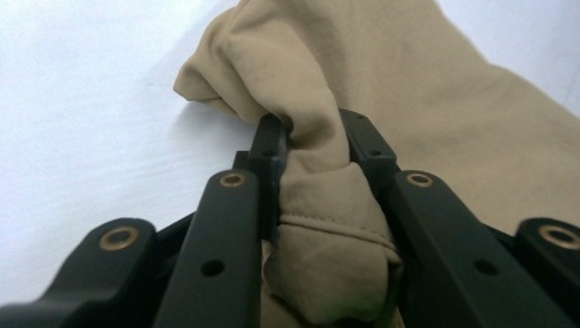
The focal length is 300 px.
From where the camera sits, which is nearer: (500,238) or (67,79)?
(500,238)

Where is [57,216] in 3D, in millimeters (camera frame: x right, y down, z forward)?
(-82, 19, 104)

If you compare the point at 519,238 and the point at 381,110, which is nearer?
the point at 519,238

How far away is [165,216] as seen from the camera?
112 millimetres

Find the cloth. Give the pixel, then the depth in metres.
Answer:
(317, 157), 0.086 metres

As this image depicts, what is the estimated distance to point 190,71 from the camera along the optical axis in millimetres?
112

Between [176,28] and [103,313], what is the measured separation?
4.95 inches

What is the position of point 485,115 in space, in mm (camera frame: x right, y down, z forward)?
(98, -24, 150)

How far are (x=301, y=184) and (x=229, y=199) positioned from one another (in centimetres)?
1.9

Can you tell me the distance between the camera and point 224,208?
0.067 meters

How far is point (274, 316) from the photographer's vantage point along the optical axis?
0.240 ft

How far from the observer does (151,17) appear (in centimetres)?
13.5

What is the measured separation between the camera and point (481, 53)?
0.168 meters

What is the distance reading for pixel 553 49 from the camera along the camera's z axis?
18.1 centimetres

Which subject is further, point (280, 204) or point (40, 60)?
point (40, 60)

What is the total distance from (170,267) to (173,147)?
0.213 feet

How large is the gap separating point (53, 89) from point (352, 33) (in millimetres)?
123

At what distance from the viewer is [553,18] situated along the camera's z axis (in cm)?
18.9
